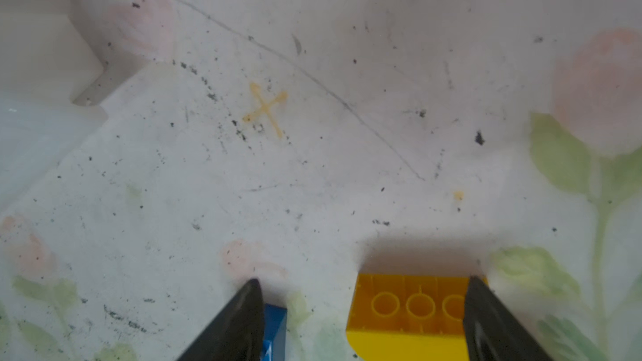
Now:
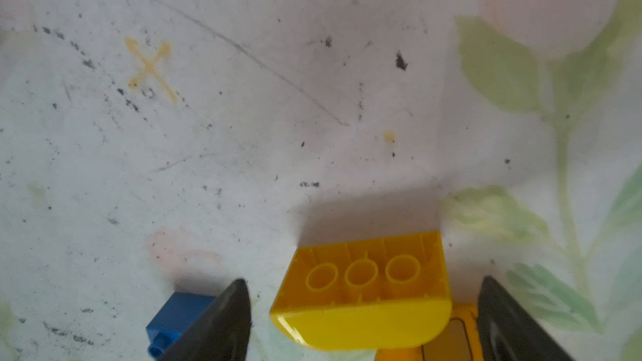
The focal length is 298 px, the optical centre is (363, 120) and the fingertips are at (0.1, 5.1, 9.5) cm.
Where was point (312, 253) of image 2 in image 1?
[372, 281]
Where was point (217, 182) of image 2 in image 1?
[300, 208]
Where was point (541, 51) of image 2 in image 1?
[595, 149]
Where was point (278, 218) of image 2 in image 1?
[346, 246]
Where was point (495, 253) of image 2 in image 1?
[531, 303]
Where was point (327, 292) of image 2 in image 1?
[392, 319]
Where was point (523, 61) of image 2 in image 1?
[580, 154]
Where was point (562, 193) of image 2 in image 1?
[596, 262]
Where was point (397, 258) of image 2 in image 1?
[451, 297]
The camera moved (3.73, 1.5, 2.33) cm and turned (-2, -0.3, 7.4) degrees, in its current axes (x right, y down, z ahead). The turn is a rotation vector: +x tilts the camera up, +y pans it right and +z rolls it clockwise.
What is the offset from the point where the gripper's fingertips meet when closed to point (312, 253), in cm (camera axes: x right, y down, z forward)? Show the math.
Match in image 1: (372, 281)
Lens distortion: small
Without the rotation = (372, 281) rotated by (2, 0.3, -7.4) degrees = (393, 265)
Disparity in x = 393 − 312 = 81 px
Pixels from centre = 393 − 363 = 30 px
Depth = (focal length × move right − pixels from centre × move ahead) / disparity = (298 × 3.73 − 30 × 2.33) / 81 = (1111.54 − 69.9) / 81 = 1041.64 / 81 = 12.9 cm
Right of the camera ≈ -2.2 cm
Down from the camera ≈ 5.3 cm
Offset = (right, down, depth) − fingertips = (-2.2, 5.3, 12.9) − (0.1, 5.1, 9.5) = (-2.3, 0.2, 3.4) cm
Between the fingers? no
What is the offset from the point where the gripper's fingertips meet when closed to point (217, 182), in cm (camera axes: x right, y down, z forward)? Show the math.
Match in image 1: (300, 208)
Lens distortion: small
Without the rotation = (300, 208) rotated by (2, 0.3, -7.4) degrees = (313, 204)
Disparity in x = 313 − 217 = 96 px
Pixels from centre = 313 − 363 = -50 px
Depth = (focal length × move right − pixels from centre × move ahead) / disparity = (298 × 3.73 − (-50) × 2.33) / 96 = (1111.54 − (-116.5)) / 96 = 1228.04 / 96 = 12.8 cm
Right of the camera ≈ -6.3 cm
Down from the camera ≈ 2.5 cm
Offset = (right, down, depth) − fingertips = (-6.3, 2.5, 12.8) − (0.1, 5.1, 9.5) = (-6.4, -2.6, 3.3) cm
Between the fingers? no
